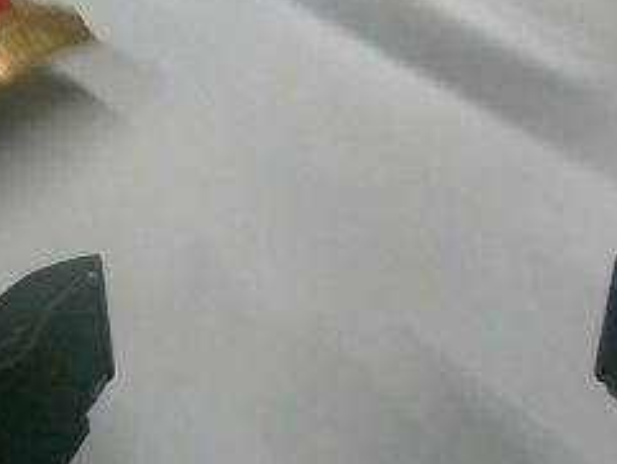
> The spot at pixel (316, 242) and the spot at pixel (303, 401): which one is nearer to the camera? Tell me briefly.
The spot at pixel (303, 401), by the look of it.
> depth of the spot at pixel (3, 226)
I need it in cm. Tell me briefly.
Estimated at 16.1 cm.
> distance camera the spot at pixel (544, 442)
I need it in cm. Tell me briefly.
Looks like 12.9 cm.
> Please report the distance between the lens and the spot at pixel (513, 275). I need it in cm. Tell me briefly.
Close to 15.2 cm.
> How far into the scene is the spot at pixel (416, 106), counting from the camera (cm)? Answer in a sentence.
It's about 18.3 cm away.
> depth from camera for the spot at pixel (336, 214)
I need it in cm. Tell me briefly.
Approximately 16.2 cm.
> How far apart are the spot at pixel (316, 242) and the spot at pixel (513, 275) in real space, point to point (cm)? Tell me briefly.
About 5.5 cm.
